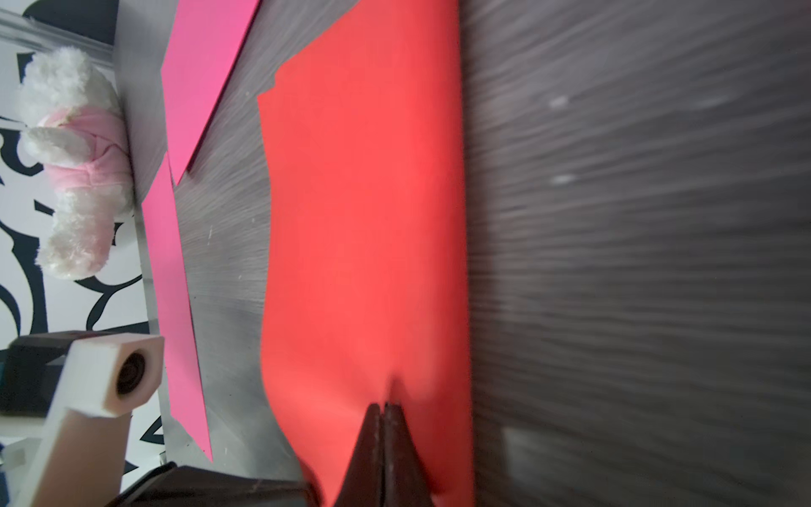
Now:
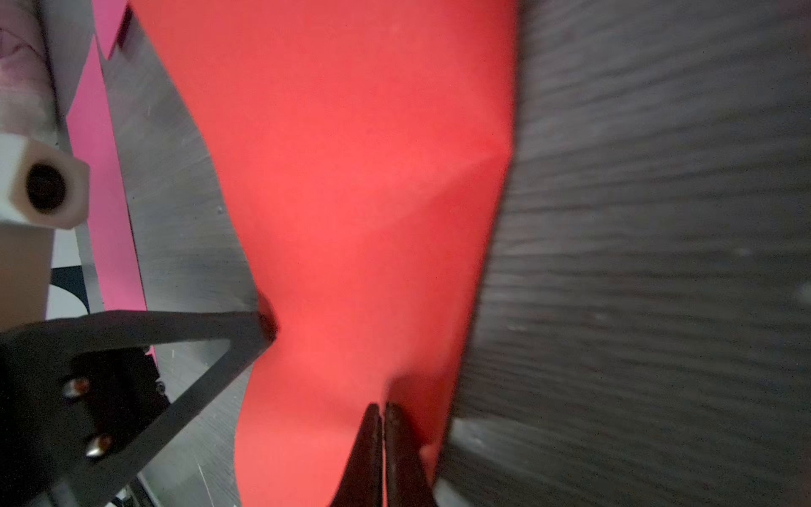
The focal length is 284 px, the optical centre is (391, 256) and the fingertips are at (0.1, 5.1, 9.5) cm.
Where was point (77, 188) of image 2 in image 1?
[154, 363]
